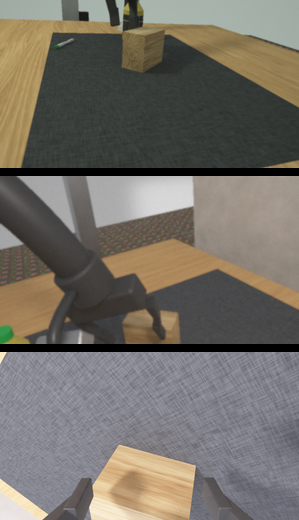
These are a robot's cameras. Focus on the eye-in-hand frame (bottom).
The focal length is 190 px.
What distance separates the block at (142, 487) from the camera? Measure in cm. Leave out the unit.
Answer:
18.3
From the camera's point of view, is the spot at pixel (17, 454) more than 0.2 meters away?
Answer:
yes
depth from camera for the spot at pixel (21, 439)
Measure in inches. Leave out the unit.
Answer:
10.9
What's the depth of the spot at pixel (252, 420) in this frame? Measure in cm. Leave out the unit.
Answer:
16.4
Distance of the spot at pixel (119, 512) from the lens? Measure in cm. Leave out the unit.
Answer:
17.4
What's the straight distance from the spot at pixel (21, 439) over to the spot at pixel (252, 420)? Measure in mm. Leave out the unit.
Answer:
301
